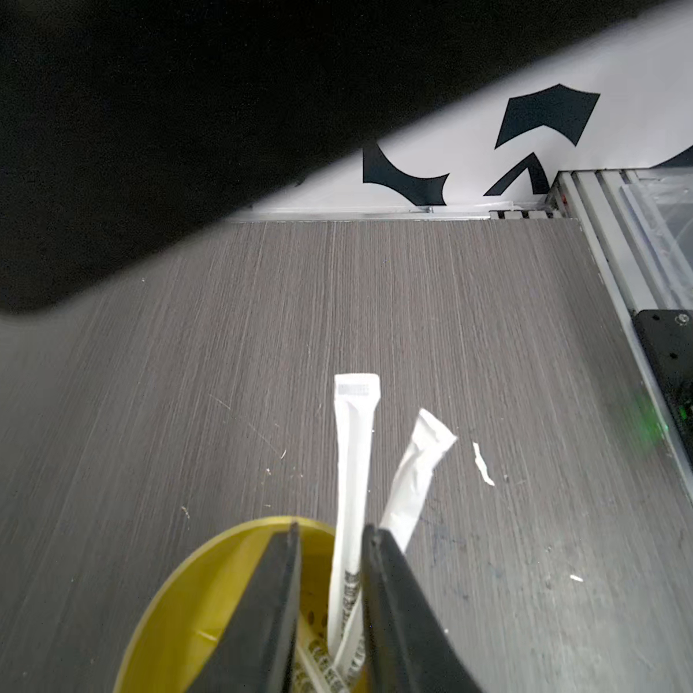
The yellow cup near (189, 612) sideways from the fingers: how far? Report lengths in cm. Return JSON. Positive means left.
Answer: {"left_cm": 6.1}
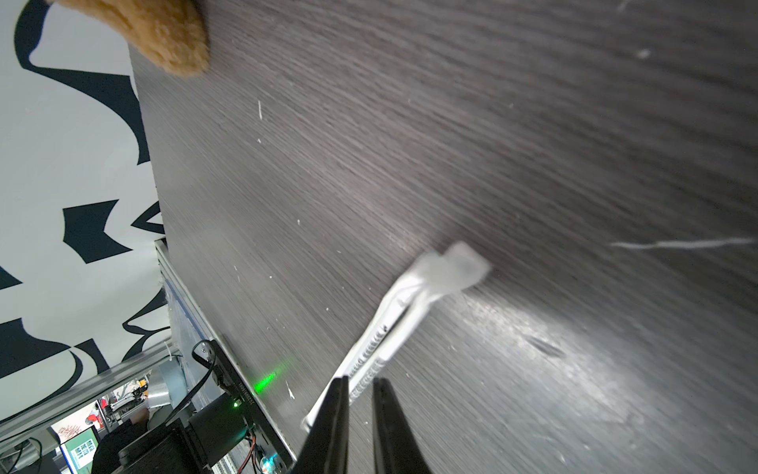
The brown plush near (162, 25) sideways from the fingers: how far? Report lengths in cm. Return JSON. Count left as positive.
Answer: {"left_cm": 12.0}
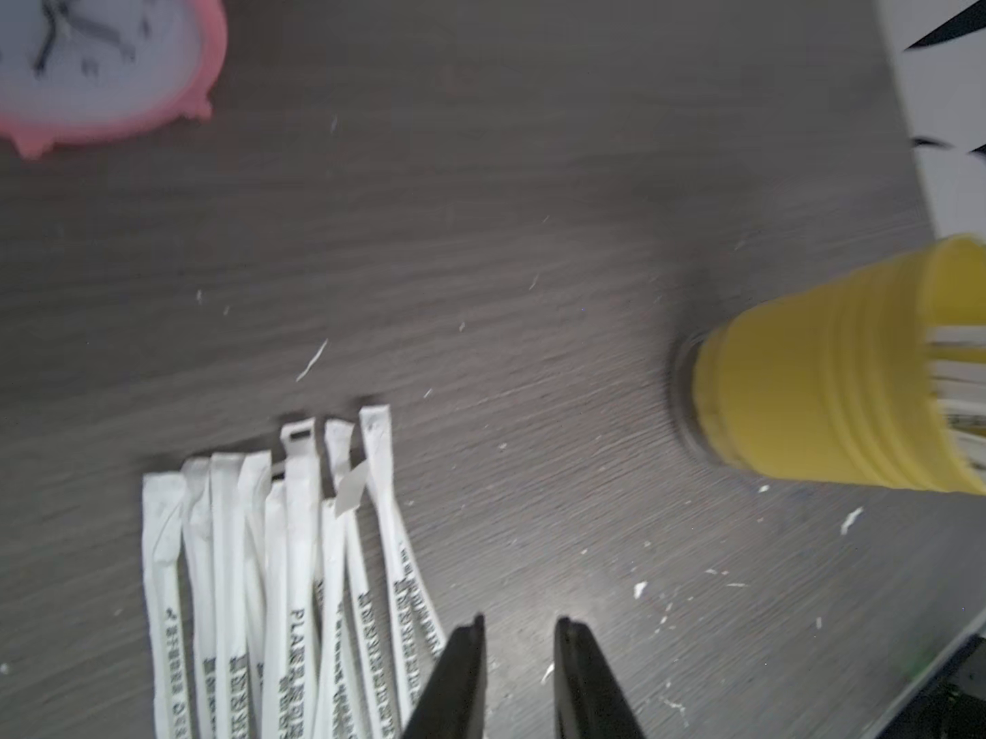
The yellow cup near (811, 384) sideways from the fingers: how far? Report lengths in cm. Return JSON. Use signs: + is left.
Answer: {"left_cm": -14.9}
